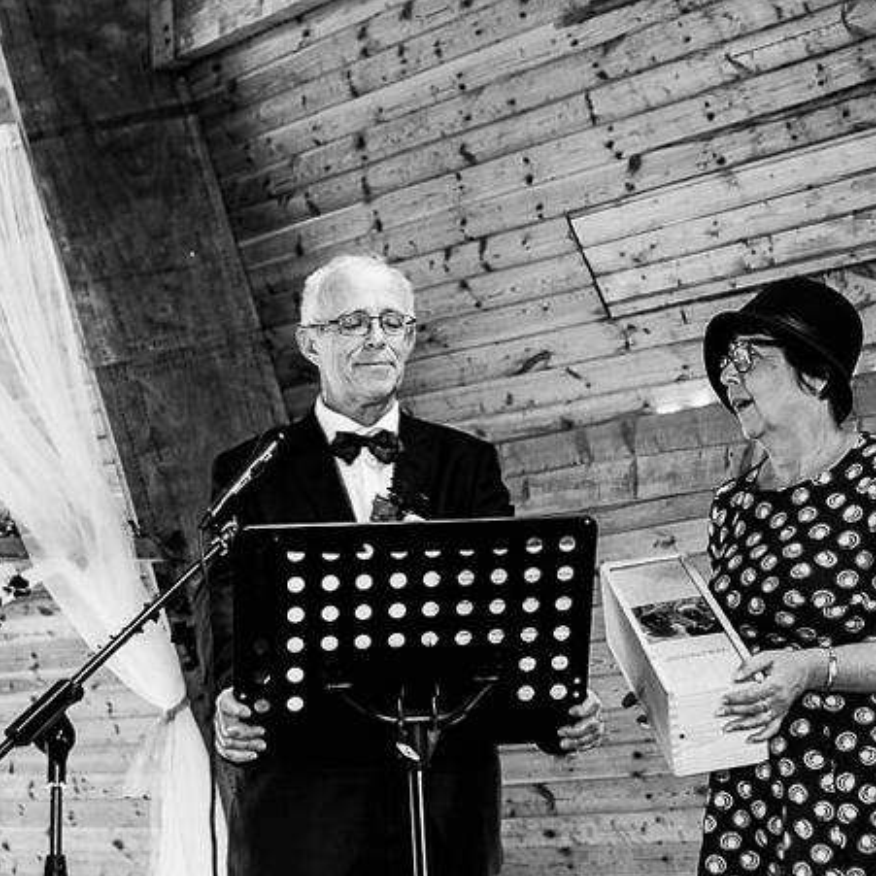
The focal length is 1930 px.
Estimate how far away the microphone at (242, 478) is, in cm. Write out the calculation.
Edges: (281, 427), (202, 532)
Real size across the view ≈ 18.0 cm
Apparent size = sqrt((281 - 202)^2 + (532 - 427)^2) = 131 px
Depth = focal length * real size / apparent size = 1930 * 18.0 / 131 = 265.2 cm
